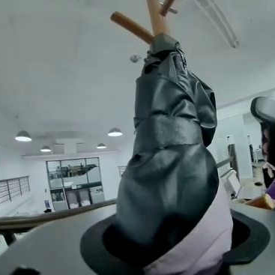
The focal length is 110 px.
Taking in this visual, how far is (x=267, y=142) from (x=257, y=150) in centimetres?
481.5

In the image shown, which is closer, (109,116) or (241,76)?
(241,76)

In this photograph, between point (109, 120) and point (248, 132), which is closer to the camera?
point (248, 132)

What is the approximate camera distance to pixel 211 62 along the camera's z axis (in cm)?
208.0

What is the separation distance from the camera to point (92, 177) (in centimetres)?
622.5

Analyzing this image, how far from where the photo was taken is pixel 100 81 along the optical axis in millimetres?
3208

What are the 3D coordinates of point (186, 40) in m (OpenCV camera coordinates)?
(0.870, -2.144, 1.864)

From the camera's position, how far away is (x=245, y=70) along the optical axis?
1.435 meters

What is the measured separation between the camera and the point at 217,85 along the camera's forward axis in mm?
2026

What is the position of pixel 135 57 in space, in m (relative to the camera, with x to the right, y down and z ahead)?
(-0.101, -1.354, 1.782)

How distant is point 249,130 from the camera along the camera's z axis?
111.43 inches

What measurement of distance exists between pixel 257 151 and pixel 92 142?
7958 millimetres

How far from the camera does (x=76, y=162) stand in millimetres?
6244

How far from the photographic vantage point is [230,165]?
5.416 ft

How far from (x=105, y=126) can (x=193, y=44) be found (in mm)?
5112

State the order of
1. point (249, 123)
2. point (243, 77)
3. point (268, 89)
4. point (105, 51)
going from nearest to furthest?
point (268, 89)
point (243, 77)
point (105, 51)
point (249, 123)

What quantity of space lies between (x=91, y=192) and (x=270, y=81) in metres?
7.949

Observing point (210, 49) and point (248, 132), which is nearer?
point (210, 49)

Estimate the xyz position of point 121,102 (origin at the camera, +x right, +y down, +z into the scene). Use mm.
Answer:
(-612, -1270, 4281)

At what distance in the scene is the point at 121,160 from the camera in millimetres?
6501

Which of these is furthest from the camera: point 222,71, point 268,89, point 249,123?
point 249,123

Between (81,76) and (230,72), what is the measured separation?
3690 millimetres

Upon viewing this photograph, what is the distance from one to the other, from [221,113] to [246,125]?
46.85 inches
